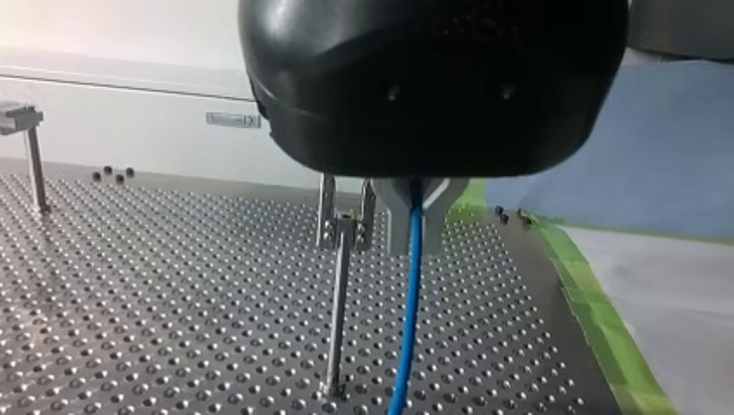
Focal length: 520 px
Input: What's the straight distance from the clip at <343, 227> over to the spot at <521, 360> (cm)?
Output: That's roughly 19.3 centimeters.
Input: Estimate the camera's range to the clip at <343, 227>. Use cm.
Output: Maybe 30.4 centimeters.
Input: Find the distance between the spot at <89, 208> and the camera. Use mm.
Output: About 584 millimeters from the camera.
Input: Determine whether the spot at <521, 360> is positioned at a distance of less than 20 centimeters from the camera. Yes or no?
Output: no
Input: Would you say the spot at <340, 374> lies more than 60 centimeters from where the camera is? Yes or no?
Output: no
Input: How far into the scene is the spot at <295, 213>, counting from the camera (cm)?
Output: 63.0 centimeters, roughly.
